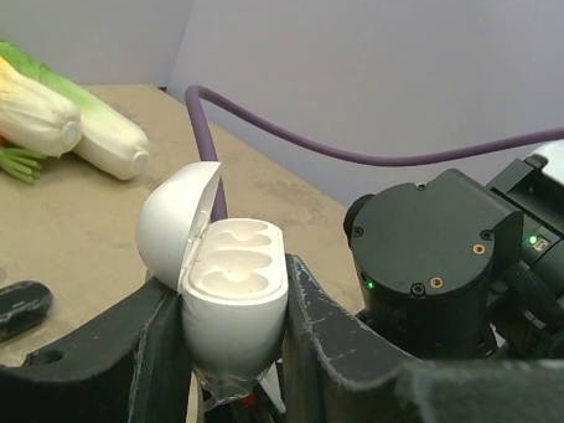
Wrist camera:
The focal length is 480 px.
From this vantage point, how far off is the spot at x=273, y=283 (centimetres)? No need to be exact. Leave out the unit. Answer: 11
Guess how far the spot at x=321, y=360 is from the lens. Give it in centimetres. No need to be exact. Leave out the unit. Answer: 7
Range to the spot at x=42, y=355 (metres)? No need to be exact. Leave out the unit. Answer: 0.07
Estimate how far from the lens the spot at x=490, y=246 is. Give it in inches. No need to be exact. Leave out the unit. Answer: 7
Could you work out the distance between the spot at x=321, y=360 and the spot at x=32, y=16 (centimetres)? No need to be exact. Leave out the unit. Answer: 78
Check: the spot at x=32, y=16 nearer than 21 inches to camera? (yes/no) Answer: no
